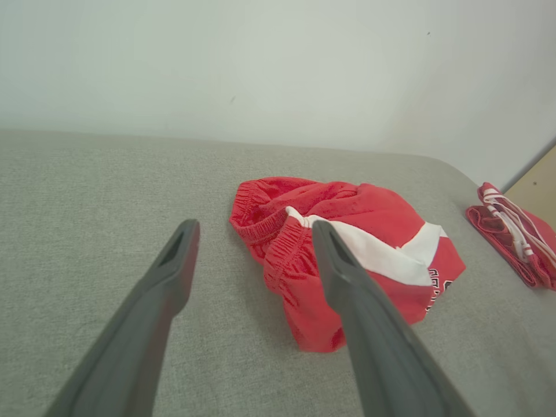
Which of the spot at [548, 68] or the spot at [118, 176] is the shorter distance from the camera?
the spot at [118, 176]
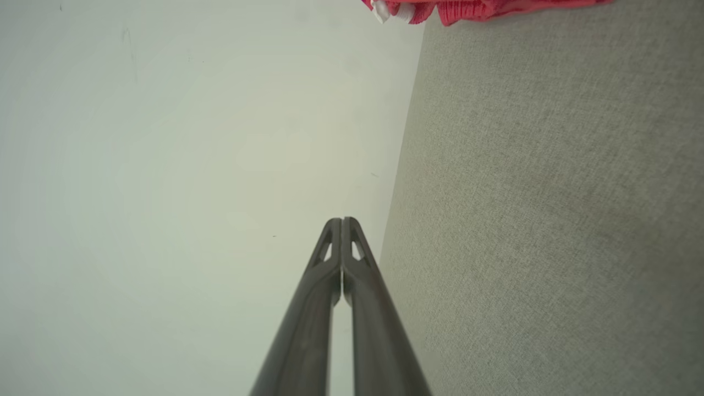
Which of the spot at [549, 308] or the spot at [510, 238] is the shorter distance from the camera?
the spot at [549, 308]
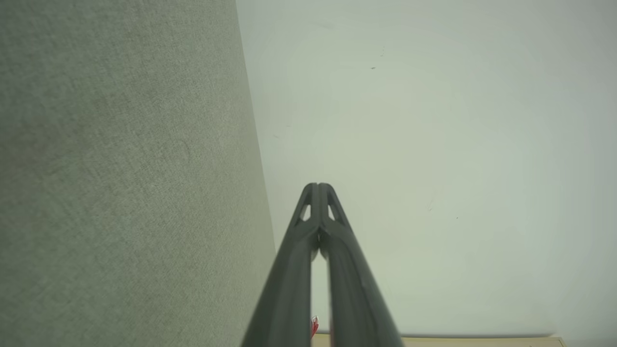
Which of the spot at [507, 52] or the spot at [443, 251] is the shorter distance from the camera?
the spot at [507, 52]
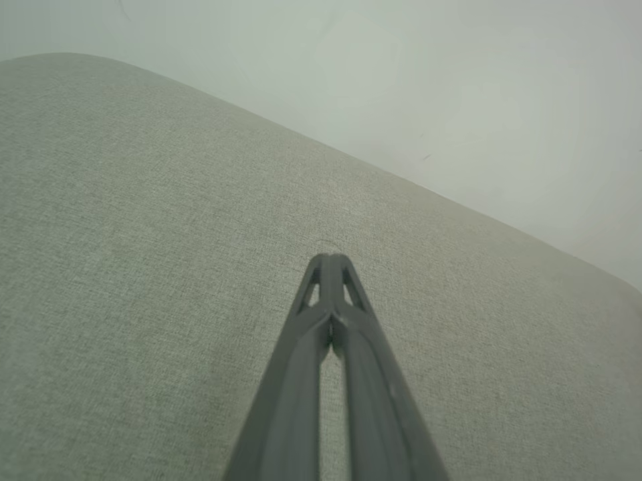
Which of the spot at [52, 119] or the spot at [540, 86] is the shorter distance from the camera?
the spot at [52, 119]
